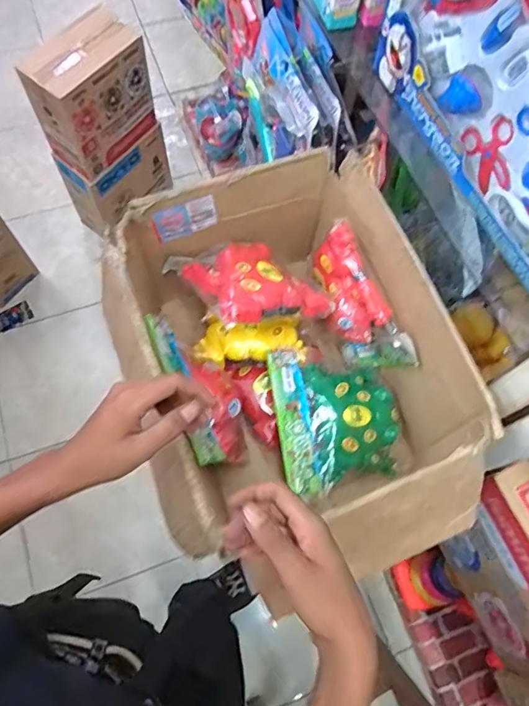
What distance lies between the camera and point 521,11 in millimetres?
452

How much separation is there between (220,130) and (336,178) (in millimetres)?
1006

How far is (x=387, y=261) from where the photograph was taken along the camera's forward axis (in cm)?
62.2

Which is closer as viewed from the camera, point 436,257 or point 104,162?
point 436,257

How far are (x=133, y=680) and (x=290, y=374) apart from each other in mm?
373

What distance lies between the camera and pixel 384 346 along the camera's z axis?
0.671 m

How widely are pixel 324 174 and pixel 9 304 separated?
46.94 inches

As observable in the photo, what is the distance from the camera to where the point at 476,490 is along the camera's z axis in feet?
1.763

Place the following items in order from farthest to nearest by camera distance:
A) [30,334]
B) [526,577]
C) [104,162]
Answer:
1. [30,334]
2. [104,162]
3. [526,577]

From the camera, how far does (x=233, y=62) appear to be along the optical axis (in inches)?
49.65

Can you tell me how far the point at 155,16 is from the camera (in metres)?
1.905

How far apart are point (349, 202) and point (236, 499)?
1.432ft

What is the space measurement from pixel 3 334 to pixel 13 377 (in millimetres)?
135

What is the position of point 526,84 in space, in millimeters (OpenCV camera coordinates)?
(255, -261, 482)

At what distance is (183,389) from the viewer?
418mm

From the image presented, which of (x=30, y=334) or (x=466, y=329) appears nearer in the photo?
(x=466, y=329)

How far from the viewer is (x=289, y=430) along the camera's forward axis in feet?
2.053

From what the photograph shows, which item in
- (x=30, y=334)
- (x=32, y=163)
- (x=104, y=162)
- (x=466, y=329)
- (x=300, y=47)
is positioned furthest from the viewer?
(x=32, y=163)

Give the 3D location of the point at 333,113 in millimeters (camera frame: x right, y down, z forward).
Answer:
(121, -420, 868)

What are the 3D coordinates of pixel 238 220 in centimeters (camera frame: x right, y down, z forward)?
(-3.6, -18.6, 69.4)

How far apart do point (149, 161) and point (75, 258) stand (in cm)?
39.9

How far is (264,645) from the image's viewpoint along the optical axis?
1.204 meters

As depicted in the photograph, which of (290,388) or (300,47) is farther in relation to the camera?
(300,47)
